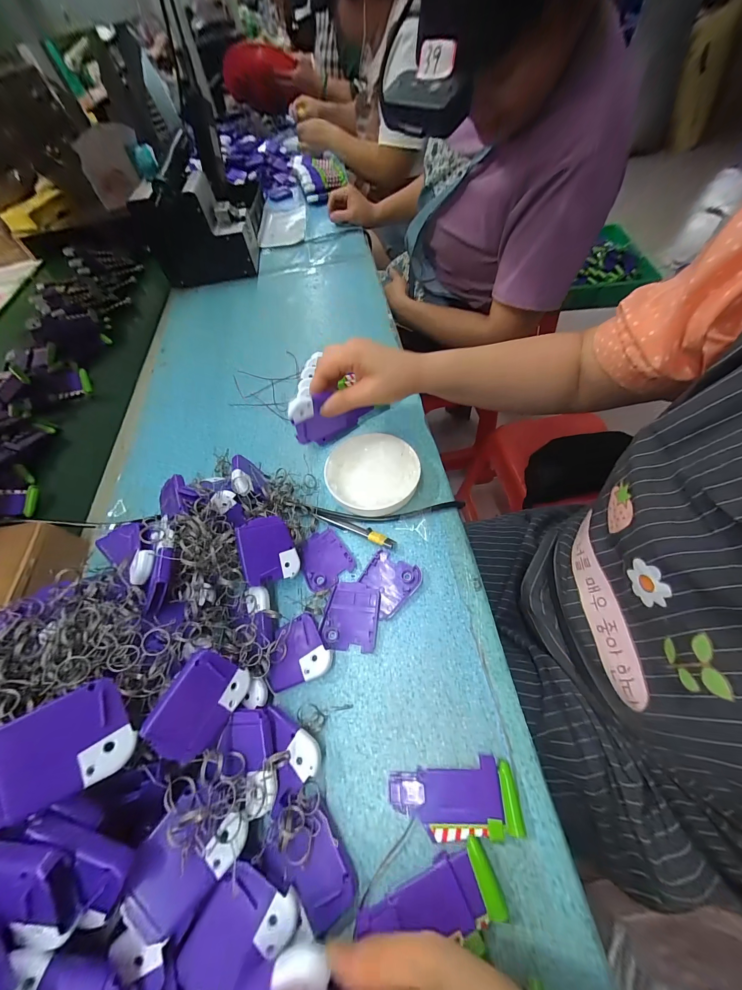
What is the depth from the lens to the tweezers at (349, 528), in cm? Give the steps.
Edge pixels: (316, 512), (394, 546)
Actual size across the line of sight ≈ 9.2 cm
Size in pixels = √((394 - 316)² + (546 - 512)²) = 85 px
Focal length ≈ 310 px
Distance from the camera = focal length × actual size / size in pixels = 310 × 9.2 / 85 = 33.6 cm
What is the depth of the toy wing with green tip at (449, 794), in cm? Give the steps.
Edge pixels: (389, 799), (520, 799)
Actual size across the line of sight ≈ 9.4 cm
Size in pixels = 520 - 389 = 131 px
Distance from the camera = focal length × actual size / size in pixels = 310 × 9.4 / 131 = 22.2 cm
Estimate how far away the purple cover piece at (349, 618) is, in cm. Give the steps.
Edge pixels: (346, 582), (346, 651)
Actual size across the line of sight ≈ 6.5 cm
Size in pixels = 651 - 582 = 69 px
Distance from the camera = focal length × actual size / size in pixels = 310 × 6.5 / 69 = 29.2 cm
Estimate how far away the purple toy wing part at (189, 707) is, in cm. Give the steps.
Edge pixels: (227, 659), (161, 758)
Actual size across the line of sight ≈ 8.5 cm
Size in pixels = √((227 - 161)² + (758 - 659)²) = 119 px
Distance from the camera = focal length × actual size / size in pixels = 310 × 8.5 / 119 = 22.1 cm
